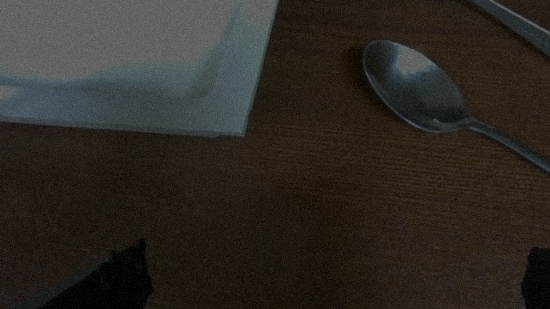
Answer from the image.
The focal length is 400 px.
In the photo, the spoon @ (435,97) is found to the right of the gripper.
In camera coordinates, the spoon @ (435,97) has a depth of 0.22 meters.
